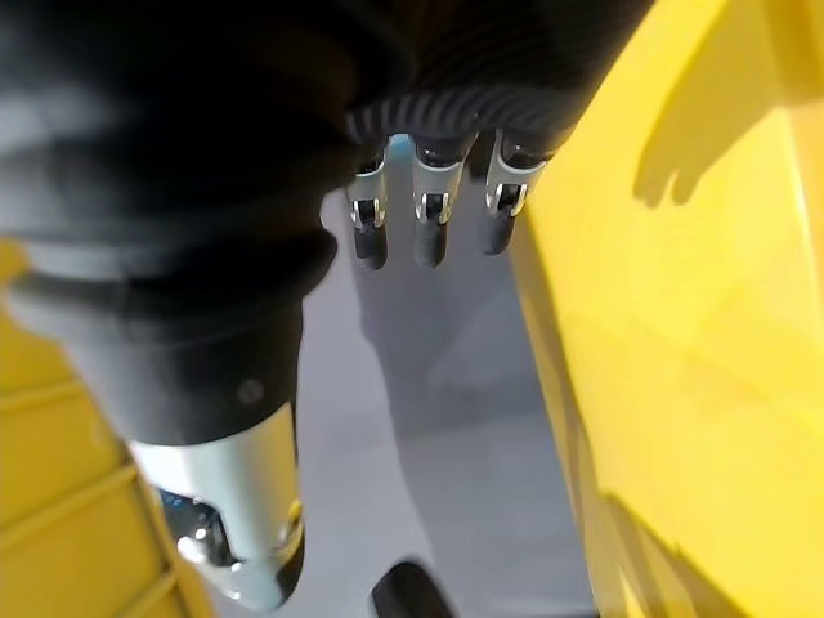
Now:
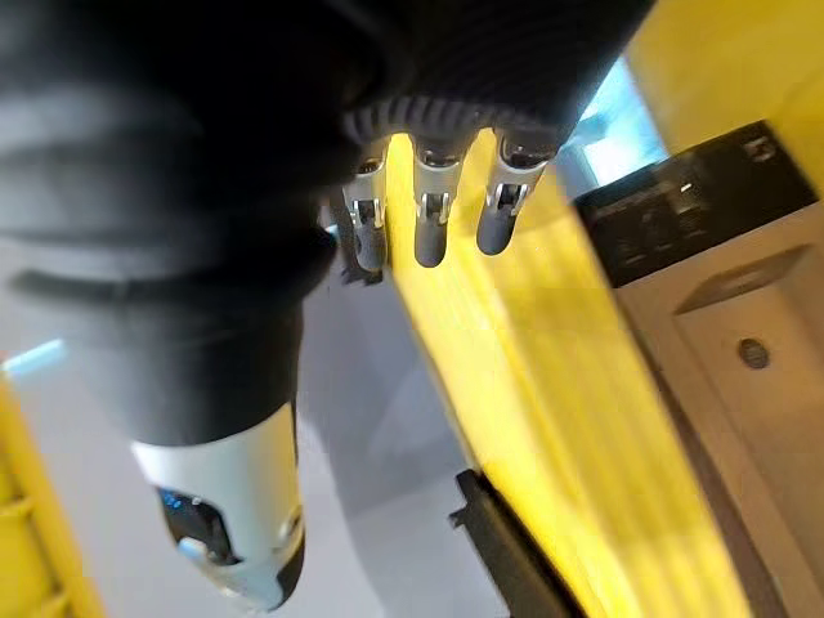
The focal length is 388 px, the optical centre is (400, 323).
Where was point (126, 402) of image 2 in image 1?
on the gripper
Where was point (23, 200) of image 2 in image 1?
on the gripper
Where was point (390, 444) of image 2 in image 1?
[454, 375]
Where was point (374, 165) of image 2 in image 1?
on the gripper
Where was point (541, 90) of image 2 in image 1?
on the gripper
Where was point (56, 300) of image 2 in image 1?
on the gripper
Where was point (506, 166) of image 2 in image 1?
on the gripper
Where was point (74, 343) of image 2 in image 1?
on the gripper
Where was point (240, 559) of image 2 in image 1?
on the gripper
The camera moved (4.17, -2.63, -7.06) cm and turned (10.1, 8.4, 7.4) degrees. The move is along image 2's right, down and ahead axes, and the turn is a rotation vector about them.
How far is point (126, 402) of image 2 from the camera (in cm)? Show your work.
In image 1: it moves with the camera, so can't triangulate
Depth by eye ~ 6.9 cm
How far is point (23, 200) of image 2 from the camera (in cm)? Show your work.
In image 1: it moves with the camera, so can't triangulate
Depth by eye ~ 5.0 cm
